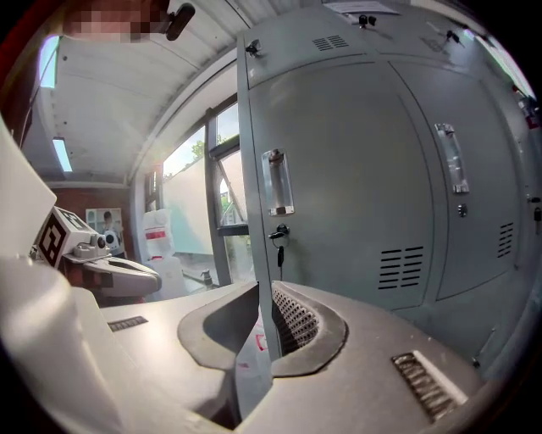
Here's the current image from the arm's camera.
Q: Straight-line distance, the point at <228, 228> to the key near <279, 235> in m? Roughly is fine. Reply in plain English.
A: The straight-line distance between the point at <228, 228> and the key near <279, 235> is 1.1 meters.
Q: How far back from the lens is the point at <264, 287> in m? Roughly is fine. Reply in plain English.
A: The point at <264, 287> lies at roughly 0.2 meters from the camera.
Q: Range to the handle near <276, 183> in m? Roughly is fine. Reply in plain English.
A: The photo places the handle near <276, 183> at a depth of 0.2 meters.
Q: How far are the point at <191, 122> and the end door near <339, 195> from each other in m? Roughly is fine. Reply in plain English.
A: The segment joining the point at <191, 122> and the end door near <339, 195> has a length of 2.1 meters.
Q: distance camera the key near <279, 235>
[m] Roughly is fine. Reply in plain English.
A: Looking through the camera, the key near <279, 235> is about 0.2 meters away.
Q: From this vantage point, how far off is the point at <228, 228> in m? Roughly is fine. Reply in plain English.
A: In this image, the depth of the point at <228, 228> is roughly 1.2 meters.
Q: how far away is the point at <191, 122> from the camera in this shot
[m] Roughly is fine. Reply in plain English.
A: The distance between the lens and the point at <191, 122> is 1.4 meters.
